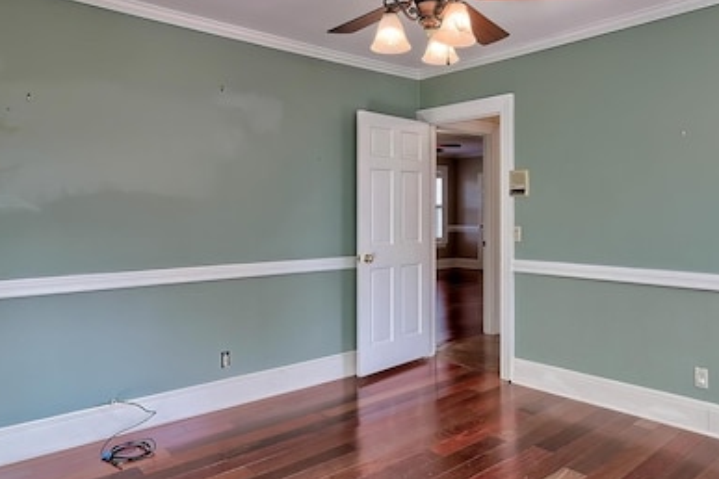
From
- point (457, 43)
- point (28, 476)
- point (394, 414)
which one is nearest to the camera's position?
point (457, 43)

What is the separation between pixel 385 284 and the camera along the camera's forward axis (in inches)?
175

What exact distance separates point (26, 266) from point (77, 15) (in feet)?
4.70

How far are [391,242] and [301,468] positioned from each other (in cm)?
205

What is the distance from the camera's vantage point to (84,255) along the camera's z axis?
10.9 feet

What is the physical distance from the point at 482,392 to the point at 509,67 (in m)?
2.47

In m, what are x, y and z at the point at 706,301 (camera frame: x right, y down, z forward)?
(2.07, 0.37, 2.98)

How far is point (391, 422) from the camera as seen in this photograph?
3.42 m

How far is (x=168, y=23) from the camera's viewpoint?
3.52 meters

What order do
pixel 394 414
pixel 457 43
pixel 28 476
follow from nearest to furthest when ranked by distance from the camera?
pixel 457 43, pixel 28 476, pixel 394 414

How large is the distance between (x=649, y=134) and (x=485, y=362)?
2.33 m

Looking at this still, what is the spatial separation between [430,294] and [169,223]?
2.27 metres

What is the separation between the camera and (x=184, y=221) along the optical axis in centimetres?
365

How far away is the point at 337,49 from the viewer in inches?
163

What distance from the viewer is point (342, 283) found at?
4.36m

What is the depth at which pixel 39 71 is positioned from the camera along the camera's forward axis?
124 inches

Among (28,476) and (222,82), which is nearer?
(28,476)

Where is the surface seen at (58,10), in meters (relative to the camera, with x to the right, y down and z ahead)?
(-1.66, -1.29, 3.18)

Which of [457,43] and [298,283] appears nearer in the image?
[457,43]

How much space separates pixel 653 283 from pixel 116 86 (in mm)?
3511

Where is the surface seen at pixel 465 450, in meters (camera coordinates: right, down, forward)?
(0.60, 1.17, 2.97)

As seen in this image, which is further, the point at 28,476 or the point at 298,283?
the point at 298,283

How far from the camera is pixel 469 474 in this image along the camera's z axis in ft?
8.87
